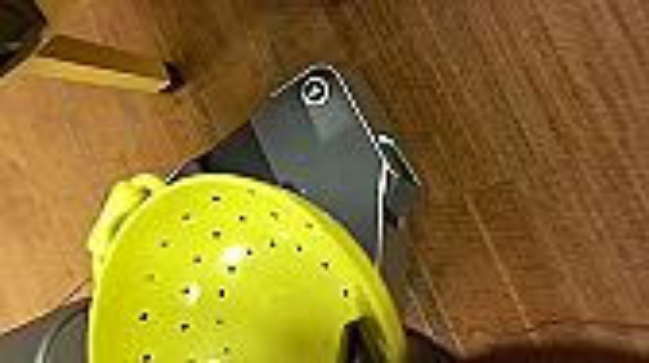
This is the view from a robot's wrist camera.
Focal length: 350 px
Operator: From where the camera sits, does the spot at pixel <469, 256> lie nearer than the yellow-green perforated bowl at pixel <225, 279>?
Robot: no
Operator: From where the camera sits, does the spot at pixel <144, 249> lie nearer than the spot at pixel <639, 229>?
Robot: yes
Operator: From where the camera sits, does the spot at pixel <229, 322> lie nearer than the spot at pixel <635, 110>?
Robot: yes
Operator: From where the camera sits, does the spot at pixel <260, 21> lie nearer than the spot at pixel <500, 40>?
Robot: no
